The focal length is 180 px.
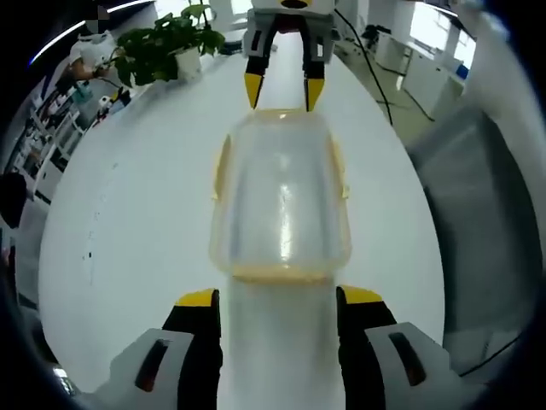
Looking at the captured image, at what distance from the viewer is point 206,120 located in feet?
1.014

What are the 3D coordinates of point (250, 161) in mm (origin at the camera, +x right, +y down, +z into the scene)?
(-39, -62, 252)

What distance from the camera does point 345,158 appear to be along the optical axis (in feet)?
0.818

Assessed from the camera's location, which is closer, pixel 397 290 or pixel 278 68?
pixel 397 290

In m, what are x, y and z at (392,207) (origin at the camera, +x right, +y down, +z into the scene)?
(0.156, 0.004, 0.211)

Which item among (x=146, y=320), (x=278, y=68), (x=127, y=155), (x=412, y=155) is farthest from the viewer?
(x=278, y=68)

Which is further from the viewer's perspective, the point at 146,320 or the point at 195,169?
the point at 195,169

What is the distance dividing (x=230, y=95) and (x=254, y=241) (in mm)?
337

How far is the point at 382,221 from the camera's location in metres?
0.203

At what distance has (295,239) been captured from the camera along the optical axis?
0.200m

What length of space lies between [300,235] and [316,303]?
0.079 metres

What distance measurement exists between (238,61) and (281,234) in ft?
1.991

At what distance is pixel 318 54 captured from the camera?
14.9 cm

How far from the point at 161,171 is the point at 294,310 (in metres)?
0.287

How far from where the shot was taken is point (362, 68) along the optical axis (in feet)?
6.957

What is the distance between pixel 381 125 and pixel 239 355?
0.426 meters

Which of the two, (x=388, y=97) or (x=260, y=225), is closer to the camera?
(x=260, y=225)

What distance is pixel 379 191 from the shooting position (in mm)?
222

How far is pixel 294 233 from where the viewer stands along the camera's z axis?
0.203m

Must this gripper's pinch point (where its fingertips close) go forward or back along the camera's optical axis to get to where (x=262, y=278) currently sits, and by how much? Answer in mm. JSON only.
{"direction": "forward", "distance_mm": 58}

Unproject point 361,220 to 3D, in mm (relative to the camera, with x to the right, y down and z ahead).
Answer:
(103, 19, 206)

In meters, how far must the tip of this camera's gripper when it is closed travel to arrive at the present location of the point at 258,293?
0.069

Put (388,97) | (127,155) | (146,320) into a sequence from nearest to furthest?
(146,320) → (127,155) → (388,97)

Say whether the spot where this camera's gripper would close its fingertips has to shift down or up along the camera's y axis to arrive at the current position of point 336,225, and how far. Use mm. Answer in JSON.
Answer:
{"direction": "up", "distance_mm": 27}

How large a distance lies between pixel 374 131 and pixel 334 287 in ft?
0.894

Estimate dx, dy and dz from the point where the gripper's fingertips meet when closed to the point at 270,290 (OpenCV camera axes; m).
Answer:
(-0.005, 0.039, 0.051)

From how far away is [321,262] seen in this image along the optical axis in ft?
0.613
